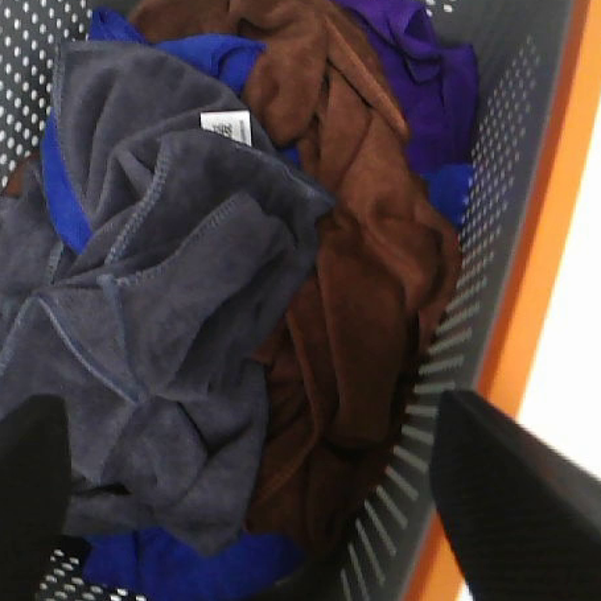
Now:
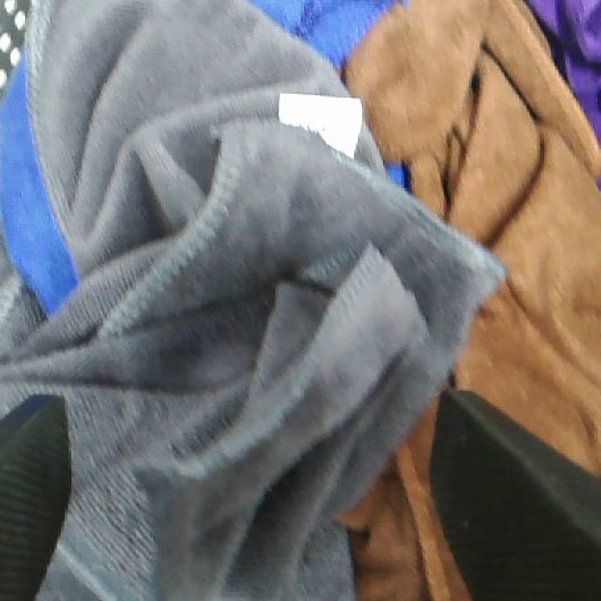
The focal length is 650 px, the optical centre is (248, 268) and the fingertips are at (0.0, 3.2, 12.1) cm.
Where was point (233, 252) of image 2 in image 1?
[174, 206]
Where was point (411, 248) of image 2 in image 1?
[280, 193]
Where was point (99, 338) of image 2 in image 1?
[105, 264]
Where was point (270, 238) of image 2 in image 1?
[198, 197]
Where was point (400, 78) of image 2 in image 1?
[275, 93]
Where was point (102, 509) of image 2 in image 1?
[111, 348]
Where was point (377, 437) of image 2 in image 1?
[269, 303]
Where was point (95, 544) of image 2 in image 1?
[109, 365]
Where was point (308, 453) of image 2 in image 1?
[219, 308]
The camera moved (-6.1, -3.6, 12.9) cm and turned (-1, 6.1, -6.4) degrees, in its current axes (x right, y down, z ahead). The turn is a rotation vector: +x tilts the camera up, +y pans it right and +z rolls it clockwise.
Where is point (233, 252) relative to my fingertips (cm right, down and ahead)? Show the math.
Match in image 1: (174, 206)
Lens distortion: small
With the camera's turn undone = (174, 206) rotated by (1, -6.1, 6.4) degrees = (111, 181)
Shift in x = 111 - 233 = -122 px
Pixels from centre = 111 - 248 = -137 px
Depth = (focal length * move right - pixels from centre * move ahead) / shift = (650 * (-6.1) - (-137) * 12.9) / (-122) = (-3965 - (-1767.3)) / (-122) = -2197.7 / (-122) = 18.0 cm
Right of the camera = (x - centre x) * depth / focal length = (233 - 248) * 18.0 / 650 = -0.4 cm
Down from the camera = (y - centre y) * depth / focal length = (252 - 268) * 18.0 / 650 = -0.4 cm
Offset = (right, down, depth) - fingertips = (-0.4, -0.4, 18.0) - (0.0, 3.2, 12.1) = (-0.4, -3.6, 5.9) cm
Between the fingers? no
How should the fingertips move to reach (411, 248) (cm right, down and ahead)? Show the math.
Match in image 1: (280, 193)
Lens distortion: small
With the camera's turn undone = (280, 193) rotated by (1, -6.1, 6.4) degrees = (220, 182)
Shift in x = 220 - 411 = -191 px
Pixels from centre = 220 - 248 = -28 px
Depth = (focal length * move right - pixels from centre * move ahead) / shift = (650 * (-6.1) - (-28) * 12.9) / (-191) = (-3965 - (-361.2)) / (-191) = -3603.8 / (-191) = 18.9 cm
Right of the camera = (x - centre x) * depth / focal length = (411 - 248) * 18.9 / 650 = 4.7 cm
Down from the camera = (y - centre y) * depth / focal length = (248 - 268) * 18.9 / 650 = -0.6 cm
Offset = (right, down, depth) - fingertips = (4.7, -0.6, 18.9) - (0.0, 3.2, 12.1) = (4.7, -3.8, 6.8) cm
Between the fingers? no
